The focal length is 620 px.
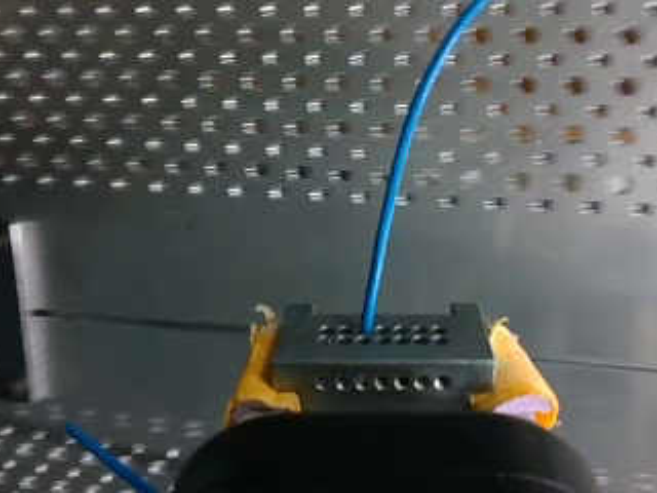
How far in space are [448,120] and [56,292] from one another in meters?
0.22

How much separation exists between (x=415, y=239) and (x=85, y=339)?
181mm

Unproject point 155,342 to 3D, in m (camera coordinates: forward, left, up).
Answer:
(0.321, 0.088, -0.049)

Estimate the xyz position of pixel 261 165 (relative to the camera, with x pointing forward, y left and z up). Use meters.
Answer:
(0.291, 0.031, 0.038)

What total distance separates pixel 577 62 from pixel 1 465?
1.194 ft

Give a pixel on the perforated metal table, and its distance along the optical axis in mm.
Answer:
(142, 114), 301 mm

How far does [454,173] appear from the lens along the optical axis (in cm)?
26.9

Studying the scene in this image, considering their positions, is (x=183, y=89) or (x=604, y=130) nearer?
(x=604, y=130)

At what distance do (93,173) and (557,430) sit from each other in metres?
0.25

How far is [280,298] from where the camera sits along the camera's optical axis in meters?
0.30

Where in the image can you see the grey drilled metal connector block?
[382,342]

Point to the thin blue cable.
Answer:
[397,167]

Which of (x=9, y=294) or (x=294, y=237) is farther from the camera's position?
(x=9, y=294)

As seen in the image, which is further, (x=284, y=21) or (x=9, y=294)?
(x=9, y=294)

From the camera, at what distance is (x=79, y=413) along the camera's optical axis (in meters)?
0.34

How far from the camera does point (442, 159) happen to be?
0.885 ft

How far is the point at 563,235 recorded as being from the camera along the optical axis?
262 mm

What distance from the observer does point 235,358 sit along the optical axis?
0.31 m

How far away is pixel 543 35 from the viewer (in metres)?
0.25

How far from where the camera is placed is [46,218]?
0.32 metres
